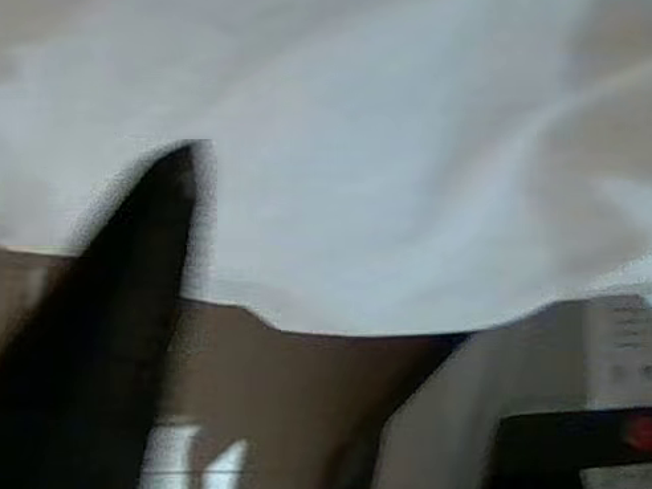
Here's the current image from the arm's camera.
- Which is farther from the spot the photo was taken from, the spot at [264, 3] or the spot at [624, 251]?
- The spot at [624, 251].
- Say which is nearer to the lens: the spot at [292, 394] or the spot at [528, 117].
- The spot at [528, 117].
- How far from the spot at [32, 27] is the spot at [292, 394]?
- 62.1 cm.
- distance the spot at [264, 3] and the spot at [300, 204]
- 9.8 cm.
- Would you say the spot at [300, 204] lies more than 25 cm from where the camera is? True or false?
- True.
